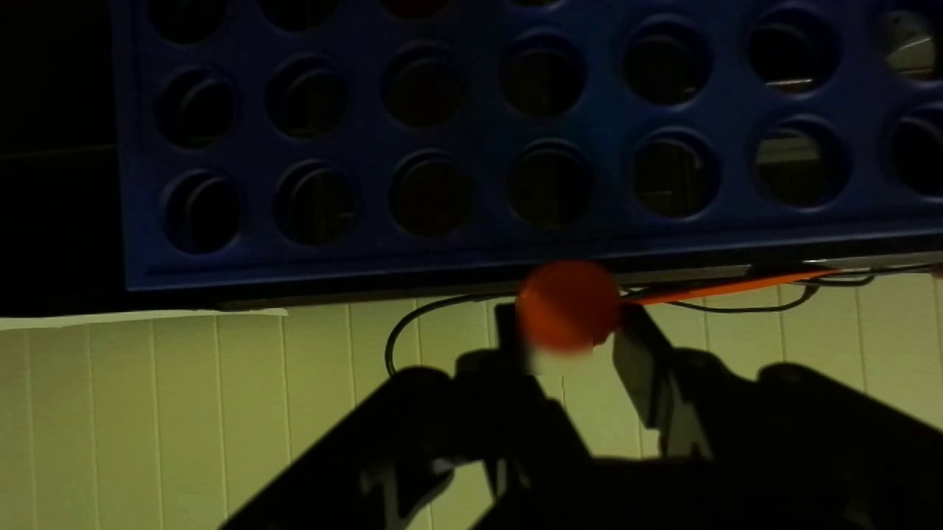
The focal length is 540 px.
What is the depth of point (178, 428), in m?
0.662
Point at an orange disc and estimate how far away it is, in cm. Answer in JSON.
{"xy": [568, 297], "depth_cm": 15.2}
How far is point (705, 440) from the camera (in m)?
0.094
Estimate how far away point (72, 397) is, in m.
0.677
